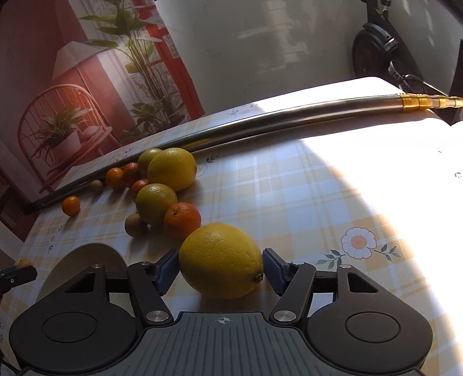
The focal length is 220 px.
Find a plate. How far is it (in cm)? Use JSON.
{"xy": [87, 254], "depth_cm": 22.8}
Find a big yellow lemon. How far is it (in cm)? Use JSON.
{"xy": [221, 257], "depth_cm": 11.7}
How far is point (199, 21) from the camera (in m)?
0.92
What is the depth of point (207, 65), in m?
1.11
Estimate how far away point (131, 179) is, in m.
0.31
